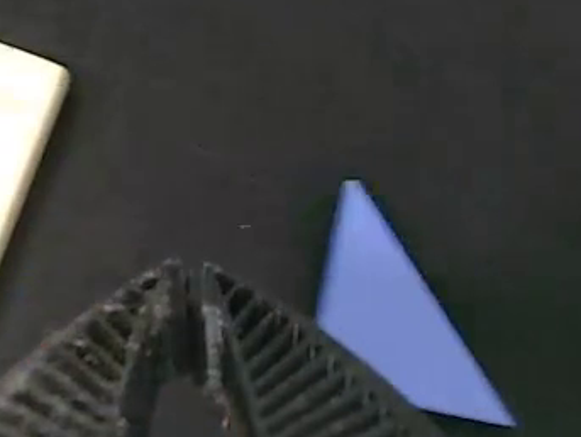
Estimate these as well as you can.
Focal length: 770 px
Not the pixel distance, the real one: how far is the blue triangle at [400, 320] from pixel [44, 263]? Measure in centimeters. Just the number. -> 8.2
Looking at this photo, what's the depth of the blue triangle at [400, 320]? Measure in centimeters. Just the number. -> 17.9
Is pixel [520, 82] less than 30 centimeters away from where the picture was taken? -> Yes
